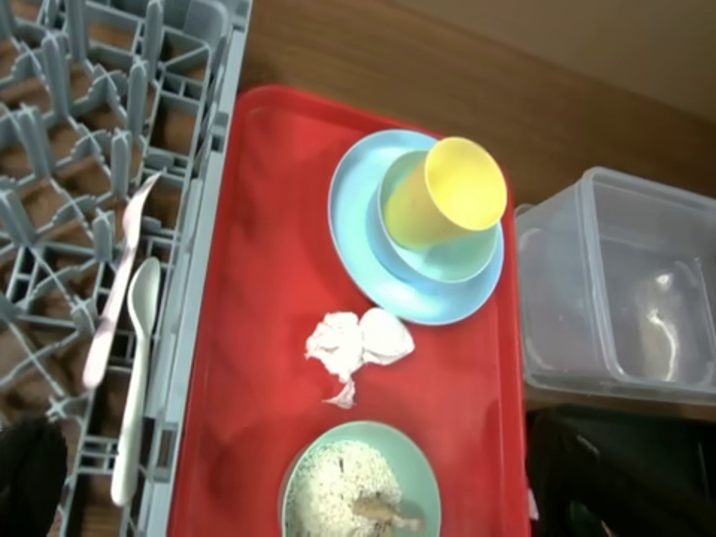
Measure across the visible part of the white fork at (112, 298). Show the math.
Actual size: about 14.9 cm
Endpoints: (87, 389), (144, 185)
Size in pixels = sqrt((144 - 87)^2 + (389 - 185)^2) = 212 px
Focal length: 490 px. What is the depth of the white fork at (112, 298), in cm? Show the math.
Depth = focal length * actual size / size in pixels = 490 * 14.9 / 212 = 34.4 cm
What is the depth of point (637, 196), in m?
0.451
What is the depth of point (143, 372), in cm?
32.6
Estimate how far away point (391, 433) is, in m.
0.353
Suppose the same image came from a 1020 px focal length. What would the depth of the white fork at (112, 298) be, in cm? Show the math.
Depth = focal length * actual size / size in pixels = 1020 * 14.9 / 212 = 71.7 cm
